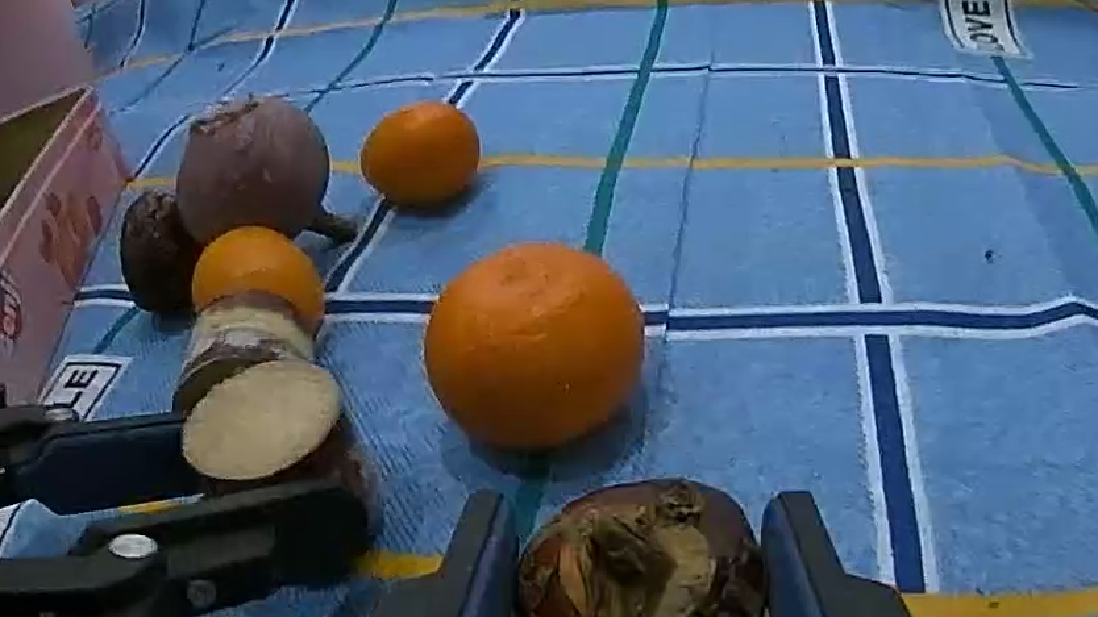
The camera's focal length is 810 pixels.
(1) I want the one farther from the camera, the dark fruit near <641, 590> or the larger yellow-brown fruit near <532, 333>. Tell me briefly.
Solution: The larger yellow-brown fruit is more distant.
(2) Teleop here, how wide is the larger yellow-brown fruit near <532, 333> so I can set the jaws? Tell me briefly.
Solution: roughly 46mm
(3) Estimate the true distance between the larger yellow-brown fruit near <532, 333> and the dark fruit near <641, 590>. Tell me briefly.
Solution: approx 66mm
